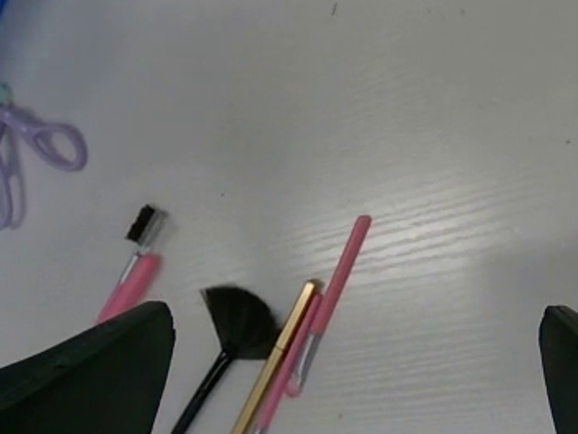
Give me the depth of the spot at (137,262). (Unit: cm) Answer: ~38.7cm.
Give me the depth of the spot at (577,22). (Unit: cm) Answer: ~27.9cm.
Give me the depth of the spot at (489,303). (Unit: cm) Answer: ~29.7cm.
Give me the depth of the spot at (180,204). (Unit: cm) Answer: ~37.7cm.
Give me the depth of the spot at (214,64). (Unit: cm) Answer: ~36.5cm.
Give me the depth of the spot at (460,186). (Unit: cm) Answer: ~30.4cm.
